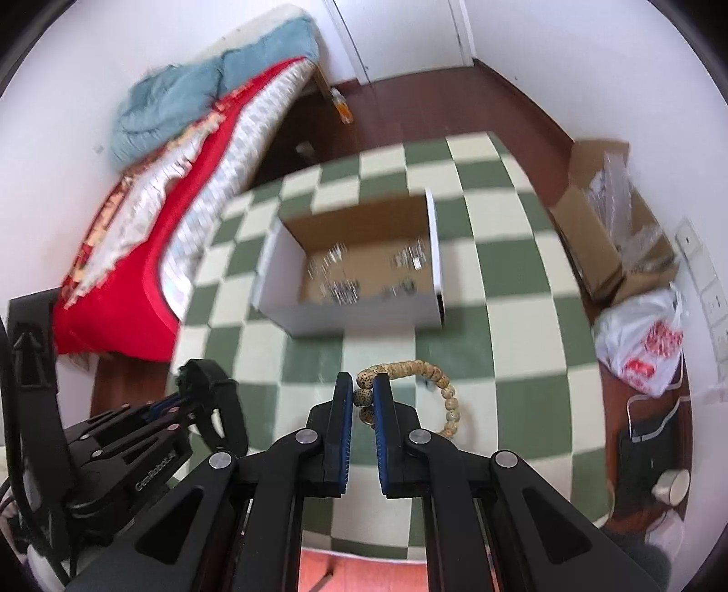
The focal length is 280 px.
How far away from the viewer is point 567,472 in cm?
16.9

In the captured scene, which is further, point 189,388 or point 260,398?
point 260,398

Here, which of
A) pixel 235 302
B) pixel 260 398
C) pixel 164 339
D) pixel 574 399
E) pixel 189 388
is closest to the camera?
pixel 189 388

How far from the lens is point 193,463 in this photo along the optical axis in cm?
28.4

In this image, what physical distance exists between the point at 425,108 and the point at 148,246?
4.998 ft

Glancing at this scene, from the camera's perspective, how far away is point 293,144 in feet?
4.853

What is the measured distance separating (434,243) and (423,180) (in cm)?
19.2

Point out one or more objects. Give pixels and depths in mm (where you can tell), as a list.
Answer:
- plastic bag (646, 342)
- watch (219, 401): 170 mm
- tan bead bracelet (437, 378)

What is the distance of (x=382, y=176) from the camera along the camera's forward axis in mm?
400

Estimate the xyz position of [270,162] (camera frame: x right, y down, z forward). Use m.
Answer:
(-0.547, -0.882, 1.459)

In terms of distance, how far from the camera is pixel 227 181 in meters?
0.613

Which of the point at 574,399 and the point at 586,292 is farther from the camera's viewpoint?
the point at 586,292

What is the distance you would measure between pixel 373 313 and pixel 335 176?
0.974 ft

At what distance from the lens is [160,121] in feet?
3.807

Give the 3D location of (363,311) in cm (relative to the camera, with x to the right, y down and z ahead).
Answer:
(0.2, 0.2, 25.4)

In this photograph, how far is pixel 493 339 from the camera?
0.817 ft

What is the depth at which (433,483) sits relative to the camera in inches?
2.19

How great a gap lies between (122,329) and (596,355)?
1.008 m
